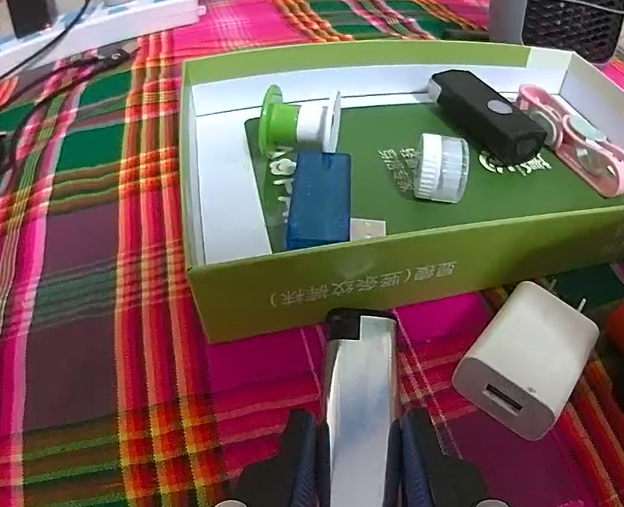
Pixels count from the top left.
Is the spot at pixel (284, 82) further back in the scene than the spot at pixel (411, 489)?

yes

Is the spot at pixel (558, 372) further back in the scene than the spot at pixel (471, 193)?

no

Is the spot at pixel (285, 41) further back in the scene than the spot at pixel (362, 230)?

yes

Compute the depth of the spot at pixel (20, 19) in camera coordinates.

about 31.8 centimeters

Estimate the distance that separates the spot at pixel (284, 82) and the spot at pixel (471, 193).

about 11.4 centimeters

